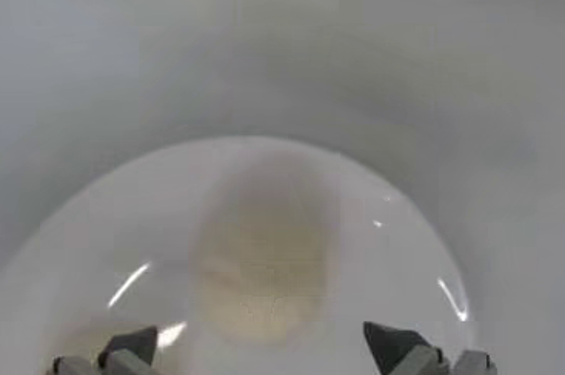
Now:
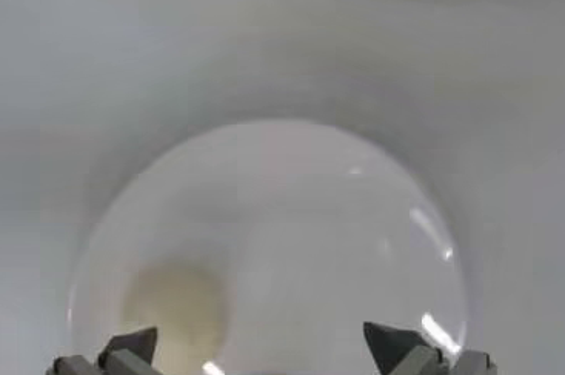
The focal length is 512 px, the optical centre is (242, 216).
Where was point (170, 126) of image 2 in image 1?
[111, 136]
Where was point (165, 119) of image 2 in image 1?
[105, 126]
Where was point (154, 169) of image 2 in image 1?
[87, 195]
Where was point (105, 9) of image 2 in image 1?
out of view
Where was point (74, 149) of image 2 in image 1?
out of view
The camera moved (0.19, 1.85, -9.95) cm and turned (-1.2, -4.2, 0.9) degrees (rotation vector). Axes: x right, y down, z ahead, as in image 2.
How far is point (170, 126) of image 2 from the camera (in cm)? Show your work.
Same point in image 1: (111, 136)
Lens distortion: small
Corrected for the turn = (111, 136) rotated by (1.2, 4.2, -0.9) degrees = (149, 128)
Parallax in x = 149 - 170 = -21 px
Pixels from centre = 149 - 242 = -93 px
Depth = (focal length × move right - pixels from centre × move ahead) / parallax = (512 × 0.19 - (-93) × (-9.95)) / (-21) = (97.28 - 925.35) / (-21) = -828.07 / (-21) = 39.4 cm
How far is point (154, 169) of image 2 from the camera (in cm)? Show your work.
Same point in image 1: (87, 195)
Lens distortion: small
Corrected for the turn = (87, 195) rotated by (1.2, 4.2, -0.9) degrees = (127, 187)
Parallax in x = 127 - 154 = -27 px
Pixels from centre = 127 - 242 = -115 px
Depth = (focal length × move right - pixels from centre × move ahead) / parallax = (512 × 0.19 - (-115) × (-9.95)) / (-27) = (97.28 - 1144.25) / (-27) = -1046.97 / (-27) = 38.8 cm
